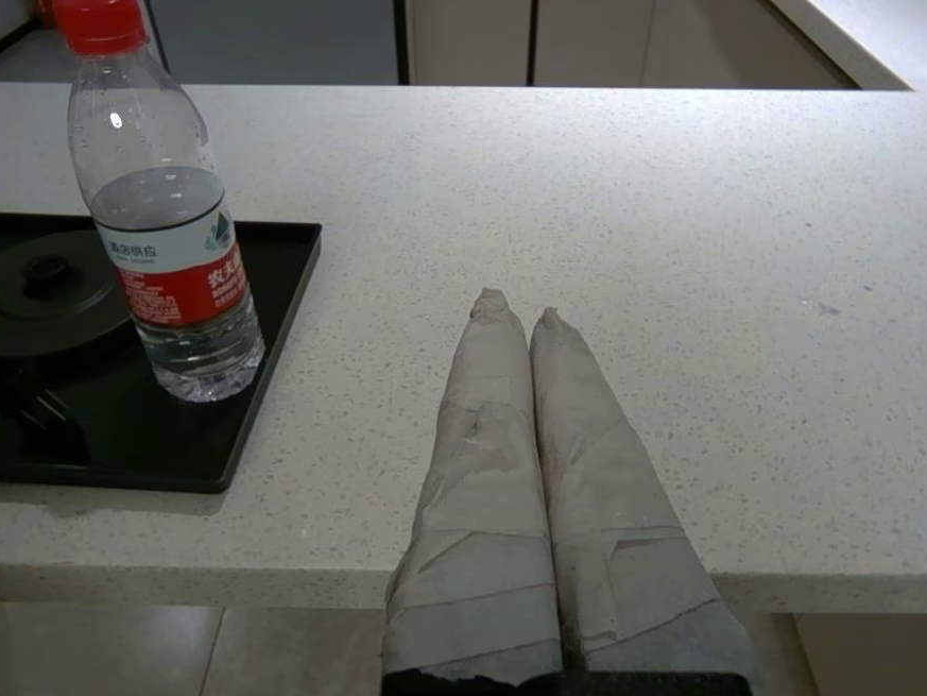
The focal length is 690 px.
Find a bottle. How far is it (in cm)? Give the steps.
Pixel: (174, 244)
Edges: (90, 213), (218, 178)
Apparent size = √((218 − 90)² + (213 − 178)²) = 133 px
Physical size ≈ 6.1 cm
Distance = focal length × physical size / apparent size = 690 × 6.1 / 133 = 31.6 cm
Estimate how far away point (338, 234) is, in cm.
54.2
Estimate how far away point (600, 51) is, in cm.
189.2
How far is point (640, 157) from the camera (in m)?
0.638
